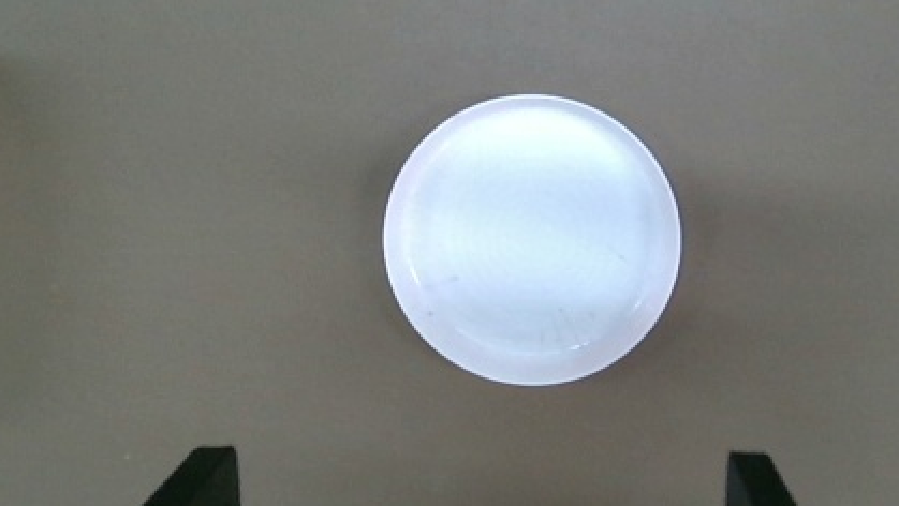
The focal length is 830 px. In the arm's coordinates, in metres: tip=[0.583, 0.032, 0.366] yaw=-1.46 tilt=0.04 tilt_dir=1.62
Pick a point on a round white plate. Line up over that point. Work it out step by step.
Round white plate: pixel (533, 236)
Where the gripper would land: (548, 200)
Gap right in the picture: about -0.010 m
Gap up in the picture: about -0.023 m
Picture right, in the arm's axes = (cos(yaw), sin(yaw)) = (cos(-1.46), sin(-1.46)) = (0.111, -0.994)
Picture up, in the arm's axes = (-sin(yaw), cos(yaw)) = (0.994, 0.111)
Move = gap right * picture right + gap up * picture up = -0.010 * (0.111, -0.994) + (-0.023) * (0.994, 0.111) = (-0.024, 0.007) m
Target = tip + move = (0.583, 0.032) + (-0.024, 0.007) = (0.559, 0.039) m
Distance to move = sqrt((-0.024)^2 + 0.007^2) = 0.025 m
Lined up before the move (within 0.02 m)? 0.025 >= 0.02, so no
